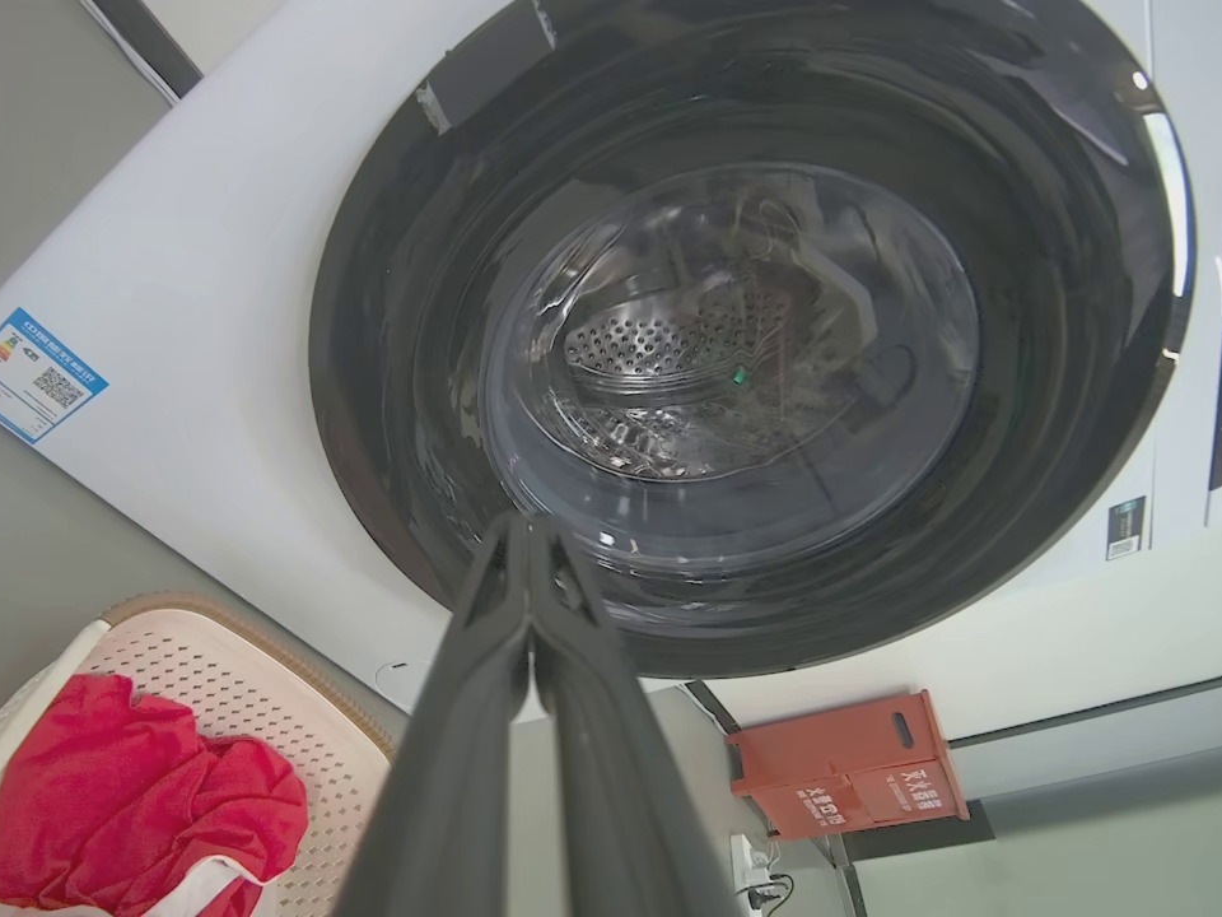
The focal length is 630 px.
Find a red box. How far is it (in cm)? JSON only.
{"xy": [844, 771], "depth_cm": 129.1}
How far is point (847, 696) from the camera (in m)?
1.340
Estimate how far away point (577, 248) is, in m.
0.338
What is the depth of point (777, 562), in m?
0.475
